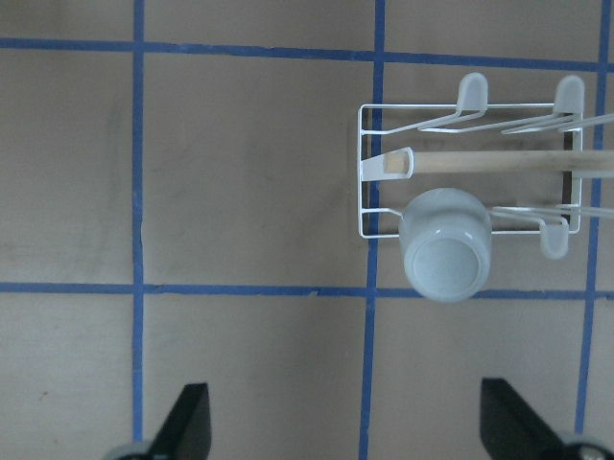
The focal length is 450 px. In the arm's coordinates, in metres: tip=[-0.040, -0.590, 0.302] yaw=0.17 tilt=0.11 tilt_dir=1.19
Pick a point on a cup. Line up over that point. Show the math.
Cup: at (444, 225)
Where the gripper would land: (304, 282)
Gap right in the image ≈ 0.091 m
Gap up in the image ≈ 0.057 m
Image right, in the arm's axes = (cos(yaw), sin(yaw)) = (cos(0.17), sin(0.17)) = (0.986, 0.169)
Image up, in the arm's axes = (-sin(yaw), cos(yaw)) = (-0.169, 0.986)
Move = gap right × image right + gap up × image up = 0.091 × (0.986, 0.169) + 0.057 × (-0.169, 0.986) = (0.080, 0.072) m
Goal = tip + move = (-0.040, -0.590) + (0.080, 0.072) = (0.040, -0.518) m
Distance to move = √(0.080² + 0.072²) = 0.108 m
Lined up to begin with (within 0.02 m)? 0.108 ≥ 0.02, so no
